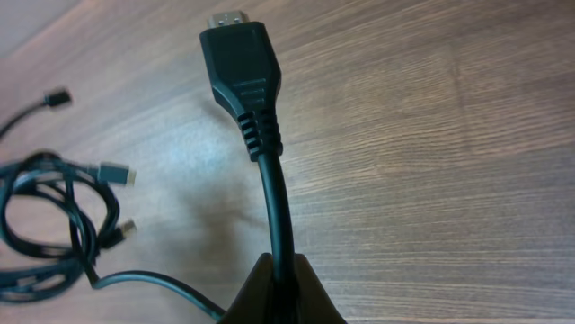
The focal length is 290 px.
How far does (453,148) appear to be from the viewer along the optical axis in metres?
0.238

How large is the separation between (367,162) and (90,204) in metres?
0.405

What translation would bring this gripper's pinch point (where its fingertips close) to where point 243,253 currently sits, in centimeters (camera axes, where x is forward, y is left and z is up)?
(21.9, 4.4, -6.4)

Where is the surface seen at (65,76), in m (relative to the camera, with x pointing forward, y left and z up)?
(0.484, 0.369, 0.142)

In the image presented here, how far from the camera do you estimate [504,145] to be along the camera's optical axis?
223 mm

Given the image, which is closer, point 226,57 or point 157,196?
point 226,57

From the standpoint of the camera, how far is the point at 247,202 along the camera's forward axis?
31.7cm

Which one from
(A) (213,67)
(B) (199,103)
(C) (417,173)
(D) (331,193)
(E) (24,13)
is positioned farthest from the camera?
(E) (24,13)

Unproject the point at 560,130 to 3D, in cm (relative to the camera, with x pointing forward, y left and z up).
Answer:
(21.0, -20.1, 2.3)

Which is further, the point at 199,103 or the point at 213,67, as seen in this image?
the point at 199,103

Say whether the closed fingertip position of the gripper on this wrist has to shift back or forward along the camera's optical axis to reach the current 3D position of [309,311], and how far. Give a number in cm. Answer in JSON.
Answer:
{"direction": "back", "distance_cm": 3.5}

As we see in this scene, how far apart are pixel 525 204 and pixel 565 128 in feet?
0.201

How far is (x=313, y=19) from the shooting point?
299mm

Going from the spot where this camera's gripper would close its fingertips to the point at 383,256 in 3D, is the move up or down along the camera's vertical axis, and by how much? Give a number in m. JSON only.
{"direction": "down", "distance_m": 0.049}

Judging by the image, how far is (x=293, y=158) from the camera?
0.297 m

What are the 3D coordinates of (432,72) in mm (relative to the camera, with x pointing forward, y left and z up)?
(249, -127, 76)

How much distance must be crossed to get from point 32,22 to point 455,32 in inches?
26.19

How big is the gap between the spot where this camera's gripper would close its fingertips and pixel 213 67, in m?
0.069

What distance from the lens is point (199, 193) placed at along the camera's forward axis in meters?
0.345

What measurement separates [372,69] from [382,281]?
0.625 feet

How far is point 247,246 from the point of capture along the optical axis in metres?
0.312

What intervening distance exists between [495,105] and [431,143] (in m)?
0.054

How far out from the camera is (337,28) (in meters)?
0.288

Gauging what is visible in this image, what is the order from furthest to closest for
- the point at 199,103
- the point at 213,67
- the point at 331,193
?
the point at 199,103 → the point at 331,193 → the point at 213,67

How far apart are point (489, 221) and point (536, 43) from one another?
14.0 centimetres

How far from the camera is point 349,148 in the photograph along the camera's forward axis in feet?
0.899

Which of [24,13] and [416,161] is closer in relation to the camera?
[416,161]
